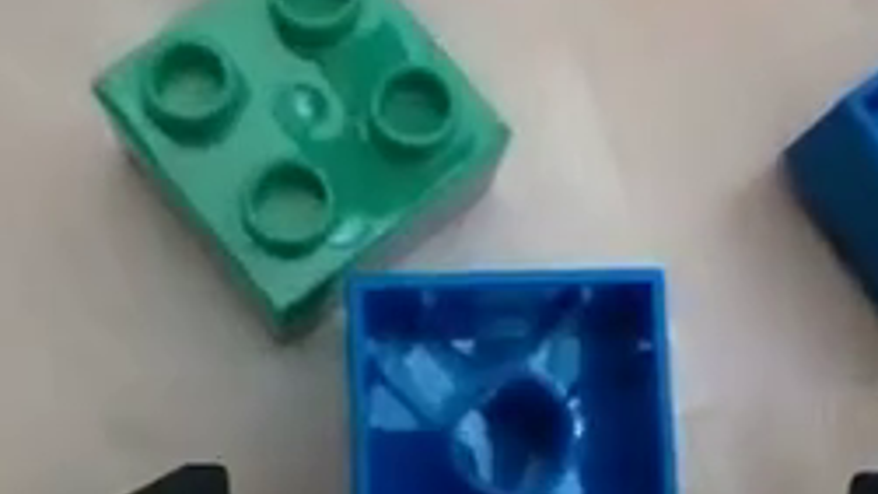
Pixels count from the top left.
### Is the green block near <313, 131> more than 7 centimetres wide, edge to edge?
No.

